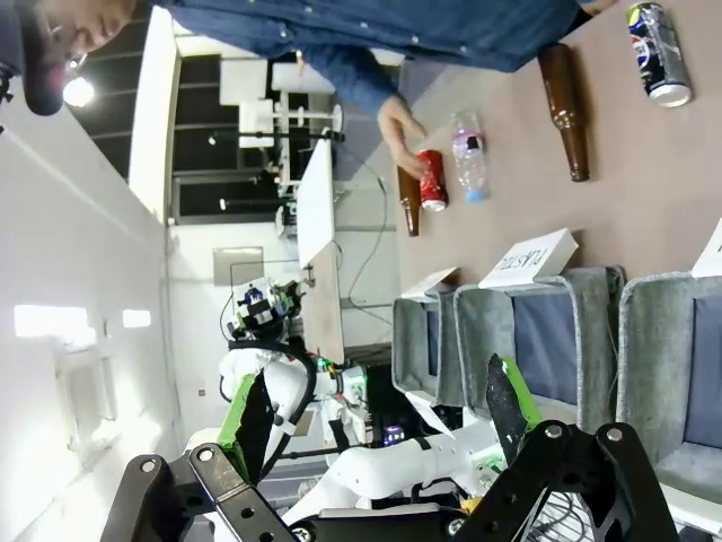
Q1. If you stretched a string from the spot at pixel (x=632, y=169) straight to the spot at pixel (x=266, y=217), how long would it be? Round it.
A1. 471 cm.

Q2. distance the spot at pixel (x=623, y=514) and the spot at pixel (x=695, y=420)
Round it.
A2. 38 cm.

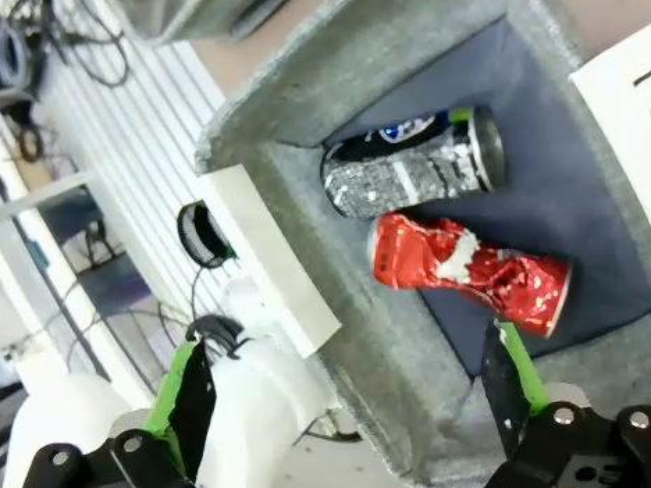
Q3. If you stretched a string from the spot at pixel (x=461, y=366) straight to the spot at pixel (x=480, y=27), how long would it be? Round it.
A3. 21 cm.

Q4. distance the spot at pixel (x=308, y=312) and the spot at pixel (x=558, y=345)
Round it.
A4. 16 cm.

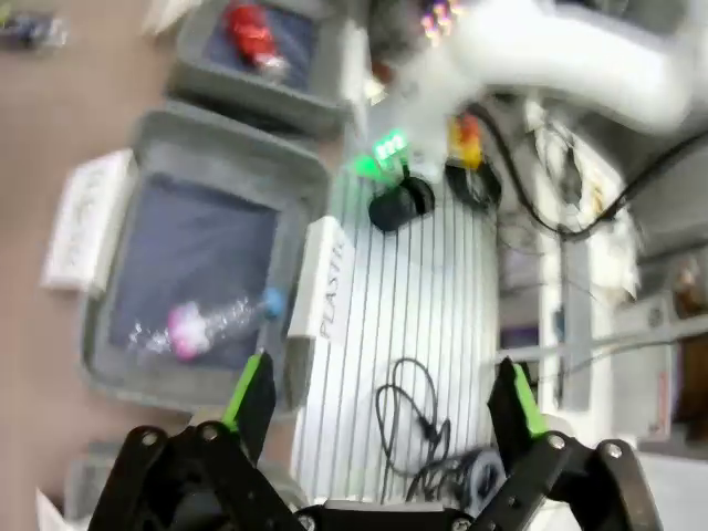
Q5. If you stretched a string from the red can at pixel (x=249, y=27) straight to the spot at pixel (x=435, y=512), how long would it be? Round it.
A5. 69 cm.

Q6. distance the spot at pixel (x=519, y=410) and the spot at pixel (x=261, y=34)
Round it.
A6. 67 cm.

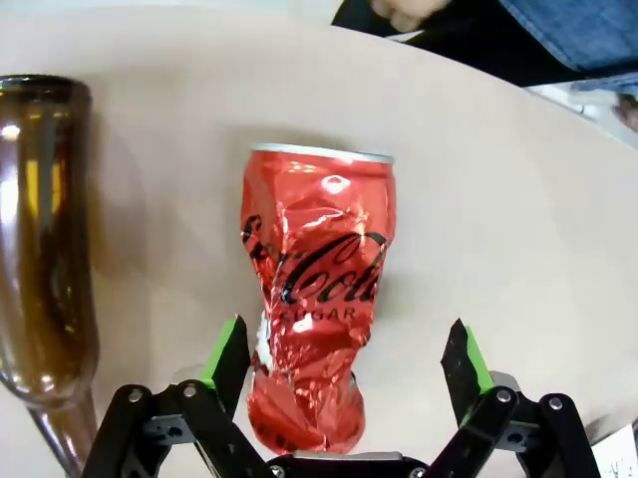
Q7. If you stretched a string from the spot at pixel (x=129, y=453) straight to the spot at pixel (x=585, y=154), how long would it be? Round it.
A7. 25 cm.

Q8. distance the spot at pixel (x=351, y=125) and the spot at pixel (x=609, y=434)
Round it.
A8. 45 cm.

